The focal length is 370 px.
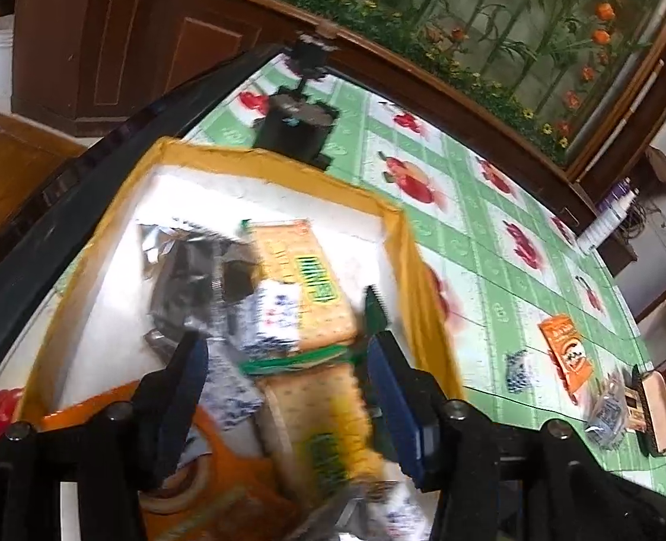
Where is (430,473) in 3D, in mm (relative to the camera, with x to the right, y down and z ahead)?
(23, 45, 70)

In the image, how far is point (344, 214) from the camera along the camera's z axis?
267mm

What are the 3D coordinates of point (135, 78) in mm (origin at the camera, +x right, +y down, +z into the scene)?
(-769, -761, 1140)

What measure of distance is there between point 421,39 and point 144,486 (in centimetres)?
139.2

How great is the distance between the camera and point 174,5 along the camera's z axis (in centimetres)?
93.4

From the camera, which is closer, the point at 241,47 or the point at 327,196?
the point at 327,196

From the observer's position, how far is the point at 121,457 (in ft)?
0.205

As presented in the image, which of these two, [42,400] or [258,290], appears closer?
[42,400]

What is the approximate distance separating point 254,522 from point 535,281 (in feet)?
1.448

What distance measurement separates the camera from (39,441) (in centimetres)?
6.1

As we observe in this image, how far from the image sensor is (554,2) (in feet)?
2.963

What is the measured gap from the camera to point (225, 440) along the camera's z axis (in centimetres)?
13.9

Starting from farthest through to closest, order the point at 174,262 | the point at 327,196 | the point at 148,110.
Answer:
1. the point at 148,110
2. the point at 327,196
3. the point at 174,262

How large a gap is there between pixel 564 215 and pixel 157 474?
5.795ft

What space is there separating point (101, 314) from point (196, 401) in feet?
0.294

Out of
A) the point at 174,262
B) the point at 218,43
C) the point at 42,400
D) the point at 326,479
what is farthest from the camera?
the point at 218,43

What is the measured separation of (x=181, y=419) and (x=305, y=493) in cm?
7.1

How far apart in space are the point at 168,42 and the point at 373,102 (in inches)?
38.87

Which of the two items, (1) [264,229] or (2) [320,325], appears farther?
(1) [264,229]

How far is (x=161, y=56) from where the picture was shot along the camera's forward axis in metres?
1.077

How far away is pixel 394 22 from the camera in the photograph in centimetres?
105.6

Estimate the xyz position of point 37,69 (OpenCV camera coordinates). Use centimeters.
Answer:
(-115.0, -78.4, 91.3)

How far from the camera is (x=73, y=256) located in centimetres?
15.9
